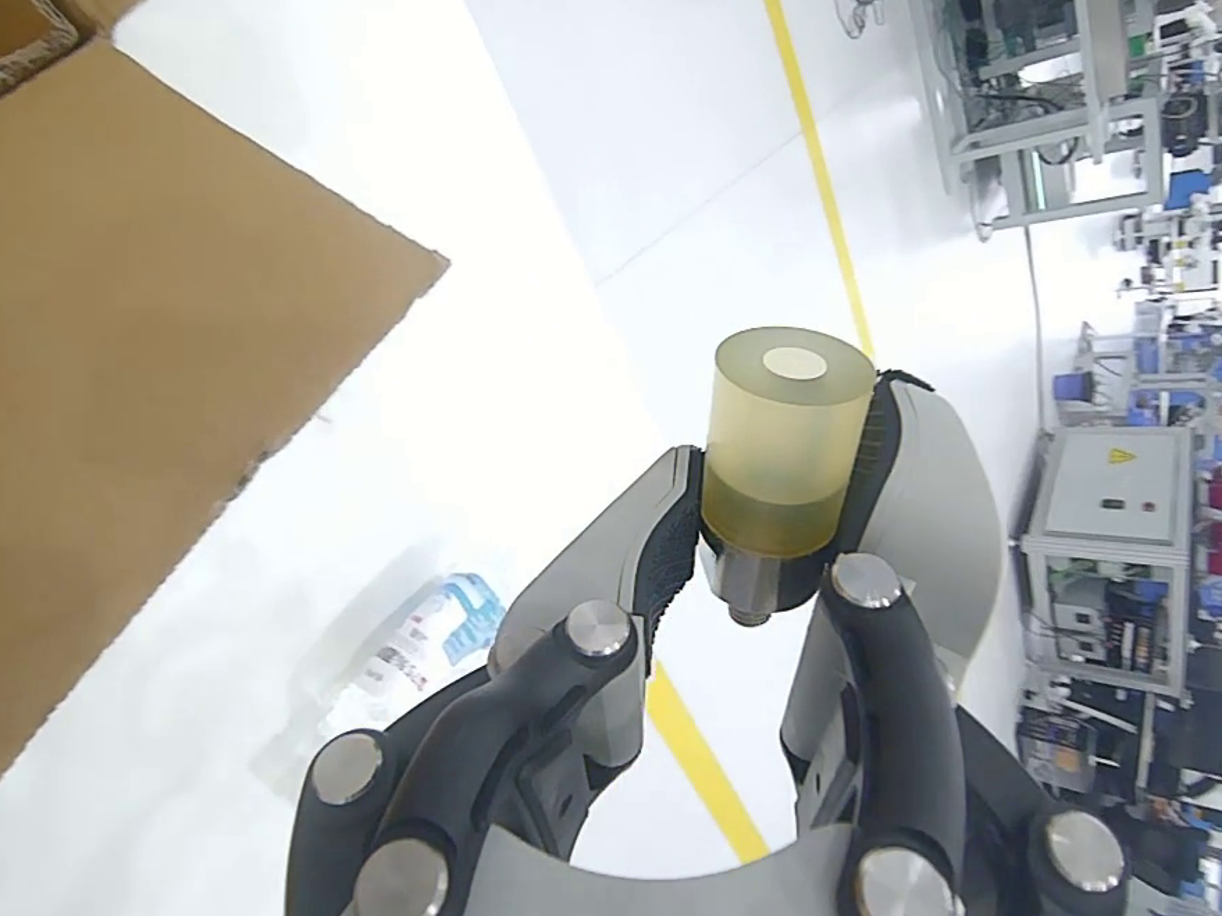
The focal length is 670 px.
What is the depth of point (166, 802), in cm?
32.8
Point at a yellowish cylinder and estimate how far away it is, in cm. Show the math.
Pixel: (788, 451)
Edges: (773, 561), (800, 330)
Size in pixels = √((800 - 773)² + (561 - 330)²) = 233 px
Physical size ≈ 3.7 cm
Distance = focal length · physical size / size in pixels = 670 · 3.7 / 233 = 10.6 cm
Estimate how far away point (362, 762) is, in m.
0.073
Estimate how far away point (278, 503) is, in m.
0.372
